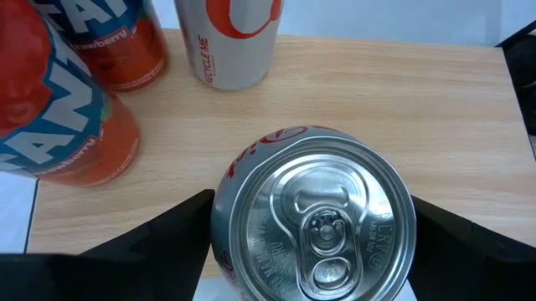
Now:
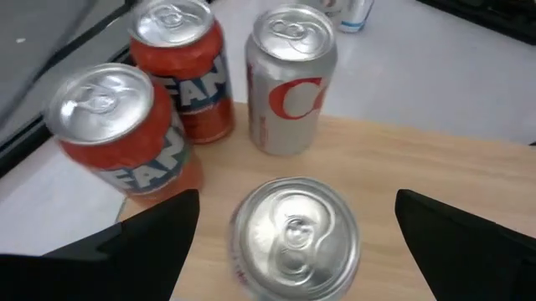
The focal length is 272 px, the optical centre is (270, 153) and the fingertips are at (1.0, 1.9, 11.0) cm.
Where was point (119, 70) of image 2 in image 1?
out of view
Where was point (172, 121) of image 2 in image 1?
[55, 54]
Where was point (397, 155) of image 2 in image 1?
[369, 75]
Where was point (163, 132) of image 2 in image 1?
[41, 72]
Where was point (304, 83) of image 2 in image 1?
out of view
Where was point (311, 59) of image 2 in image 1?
out of view
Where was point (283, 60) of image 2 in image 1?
out of view
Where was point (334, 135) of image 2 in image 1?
[292, 57]
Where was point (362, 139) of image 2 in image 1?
[326, 58]
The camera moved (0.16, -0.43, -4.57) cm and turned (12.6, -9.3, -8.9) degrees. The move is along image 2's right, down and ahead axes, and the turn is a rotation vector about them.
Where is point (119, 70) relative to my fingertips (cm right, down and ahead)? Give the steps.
In image 1: out of view, so can't triangulate
Depth ≈ 15.8 cm
Right of the camera ≈ -8.9 cm
Down from the camera ≈ -4.9 cm
From the fingertips = (right, down, depth) - fingertips = (-8.9, -4.9, 15.8) - (1.0, 1.9, 11.0) = (-9.9, -6.8, 4.8) cm
Between the fingers? no
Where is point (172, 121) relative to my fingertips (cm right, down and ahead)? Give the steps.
In image 1: (55, 54)
Lens distortion: small
With the camera's turn undone = (55, 54) rotated by (-12.6, 9.3, 8.9) degrees = (139, 100)
Shift in x = 139 - 172 = -33 px
Pixels from centre = 139 - 270 = -131 px
Depth = (focal length * move right - pixels from centre * move ahead) / shift = (272 * 0.16 - (-131) * (-4.57)) / (-33) = (43.52 - 598.67) / (-33) = -555.15 / (-33) = 16.8 cm
Right of the camera = (x - centre x) * depth / focal length = (172 - 270) * 16.8 / 272 = -6.1 cm
Down from the camera = (y - centre y) * depth / focal length = (121 - 153) * 16.8 / 272 = -2.0 cm
From the fingertips = (right, down, depth) - fingertips = (-6.1, -2.0, 16.8) - (1.0, 1.9, 11.0) = (-7.1, -3.9, 5.8) cm
Between the fingers? no
